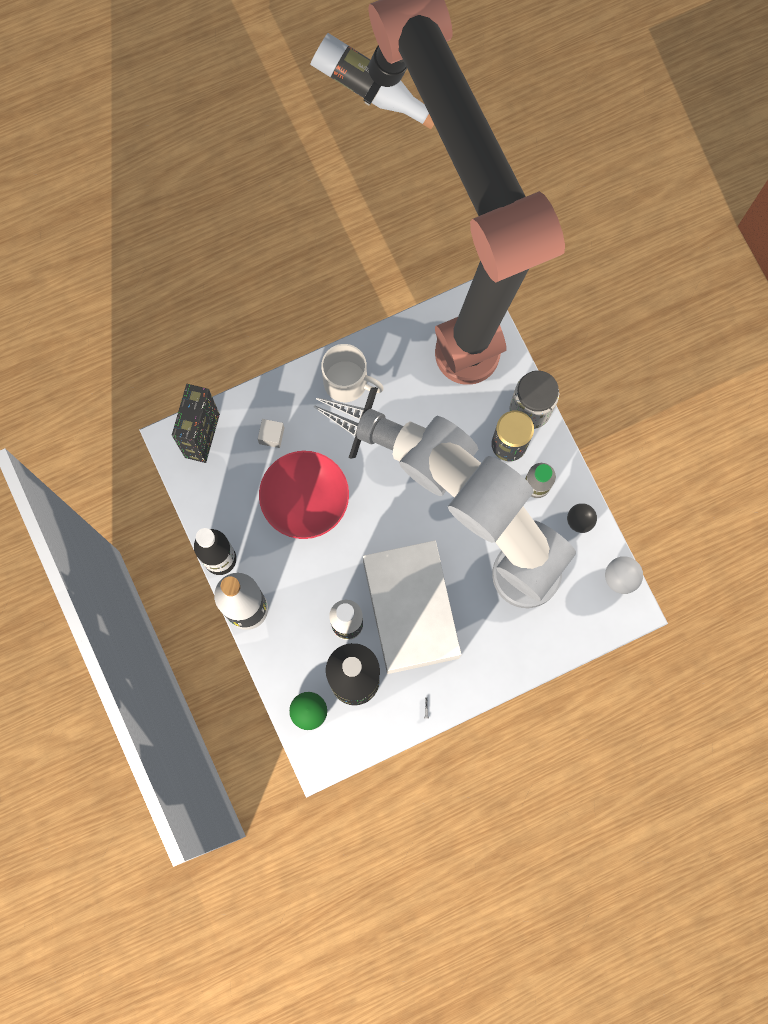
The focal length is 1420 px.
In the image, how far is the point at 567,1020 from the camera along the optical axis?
328.5cm

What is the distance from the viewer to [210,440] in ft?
8.489

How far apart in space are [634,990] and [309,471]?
155.5 cm

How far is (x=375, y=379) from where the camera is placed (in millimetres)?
2546

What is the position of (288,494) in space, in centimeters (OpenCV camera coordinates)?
(-17.4, -3.2, 258.8)

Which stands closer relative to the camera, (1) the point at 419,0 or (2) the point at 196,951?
(1) the point at 419,0

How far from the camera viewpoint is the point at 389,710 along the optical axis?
251.9 centimetres

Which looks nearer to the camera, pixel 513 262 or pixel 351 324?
pixel 513 262

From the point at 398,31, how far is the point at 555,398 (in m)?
0.696

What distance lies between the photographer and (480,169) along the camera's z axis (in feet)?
6.434

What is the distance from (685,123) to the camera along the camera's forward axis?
3706 mm

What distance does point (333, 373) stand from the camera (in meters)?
2.631

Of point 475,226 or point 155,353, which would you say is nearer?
point 475,226

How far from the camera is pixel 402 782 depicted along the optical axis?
11.104 feet

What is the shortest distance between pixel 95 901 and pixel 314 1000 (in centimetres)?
56.1

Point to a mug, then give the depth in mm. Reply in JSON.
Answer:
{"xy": [346, 373], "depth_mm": 2631}

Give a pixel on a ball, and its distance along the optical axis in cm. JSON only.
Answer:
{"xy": [308, 710], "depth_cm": 245.2}

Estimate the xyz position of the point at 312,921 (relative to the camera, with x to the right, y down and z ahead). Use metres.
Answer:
(-0.167, 0.958, 3.323)

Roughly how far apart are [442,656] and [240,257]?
5.094 feet
